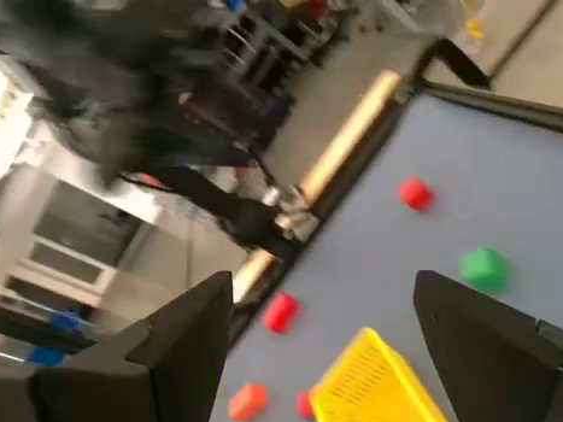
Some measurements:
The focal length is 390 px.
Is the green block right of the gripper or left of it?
Right
